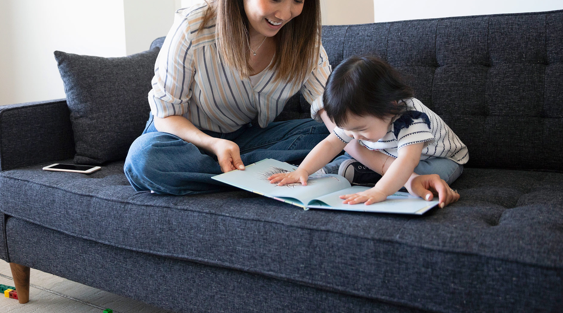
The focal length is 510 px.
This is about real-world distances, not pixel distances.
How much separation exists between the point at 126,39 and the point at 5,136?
141 cm

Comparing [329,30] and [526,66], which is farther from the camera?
[329,30]

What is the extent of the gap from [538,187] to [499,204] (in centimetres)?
18

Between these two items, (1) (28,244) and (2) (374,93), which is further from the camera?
(1) (28,244)

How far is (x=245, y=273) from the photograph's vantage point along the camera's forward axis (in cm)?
106

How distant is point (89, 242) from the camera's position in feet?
4.23

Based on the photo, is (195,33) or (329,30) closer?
(195,33)

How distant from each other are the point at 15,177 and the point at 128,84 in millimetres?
463

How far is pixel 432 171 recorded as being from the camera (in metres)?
1.20

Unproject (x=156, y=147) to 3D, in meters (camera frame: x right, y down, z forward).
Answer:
(-0.29, -0.02, 1.18)

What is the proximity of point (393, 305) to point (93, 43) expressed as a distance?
2546 millimetres

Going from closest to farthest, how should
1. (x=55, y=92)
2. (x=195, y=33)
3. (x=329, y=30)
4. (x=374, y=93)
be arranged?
(x=374, y=93), (x=195, y=33), (x=329, y=30), (x=55, y=92)

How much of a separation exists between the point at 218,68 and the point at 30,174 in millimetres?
605

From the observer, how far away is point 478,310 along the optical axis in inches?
31.5

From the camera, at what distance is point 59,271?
4.54 ft

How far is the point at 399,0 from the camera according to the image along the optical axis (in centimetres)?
220

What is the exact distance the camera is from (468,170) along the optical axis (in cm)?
141

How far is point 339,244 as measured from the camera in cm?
91

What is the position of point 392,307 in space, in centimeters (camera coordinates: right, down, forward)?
(20, 27, 90)

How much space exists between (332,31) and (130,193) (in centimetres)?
86

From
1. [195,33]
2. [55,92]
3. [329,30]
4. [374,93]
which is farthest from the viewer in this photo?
[55,92]

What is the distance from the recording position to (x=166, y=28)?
304 cm

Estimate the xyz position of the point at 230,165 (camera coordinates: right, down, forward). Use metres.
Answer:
(-0.12, 0.02, 1.20)
